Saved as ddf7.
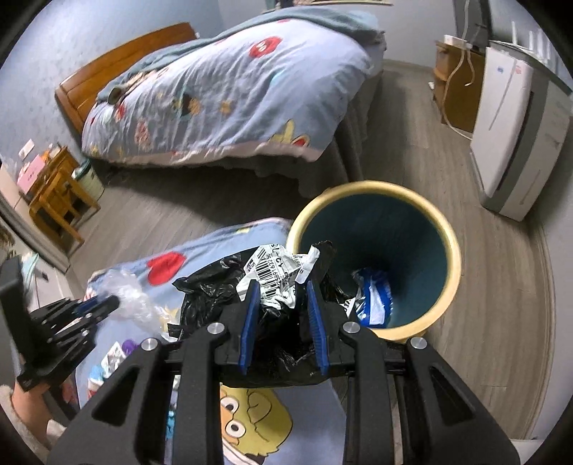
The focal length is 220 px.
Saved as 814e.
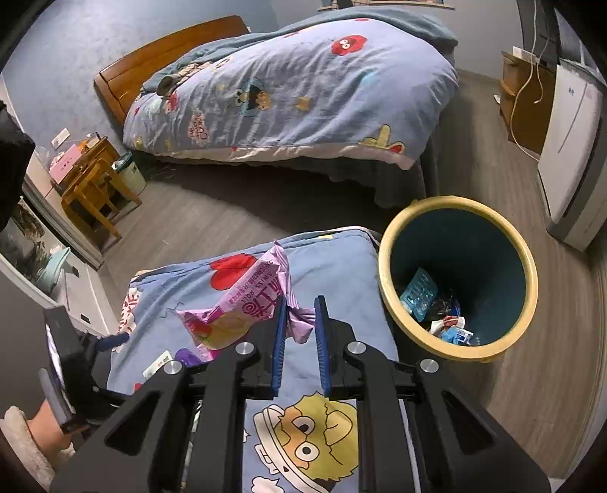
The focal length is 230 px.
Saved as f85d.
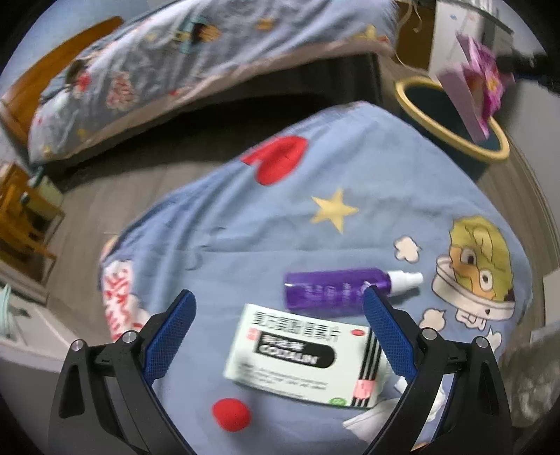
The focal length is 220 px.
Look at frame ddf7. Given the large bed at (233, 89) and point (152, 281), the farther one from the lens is the large bed at (233, 89).
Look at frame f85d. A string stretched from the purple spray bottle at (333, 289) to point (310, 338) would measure 1.7 inches.
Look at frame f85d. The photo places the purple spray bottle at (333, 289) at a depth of 6.4 inches.
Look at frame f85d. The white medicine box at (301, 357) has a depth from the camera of 5.9 inches.
